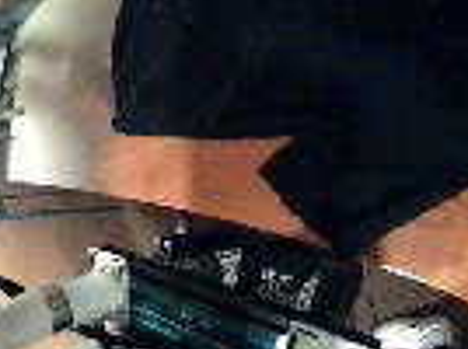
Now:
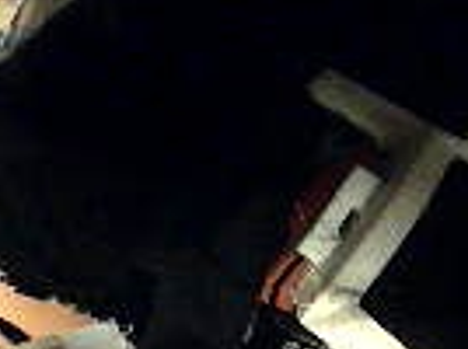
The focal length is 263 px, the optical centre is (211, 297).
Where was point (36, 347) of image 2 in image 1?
[36, 294]
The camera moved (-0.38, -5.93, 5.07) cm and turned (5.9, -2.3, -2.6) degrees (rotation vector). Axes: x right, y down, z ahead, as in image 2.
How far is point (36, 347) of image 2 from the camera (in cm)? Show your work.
Same point in image 1: (36, 294)
Lens distortion: too large to triangulate
Depth by eye ≈ 39.1 cm
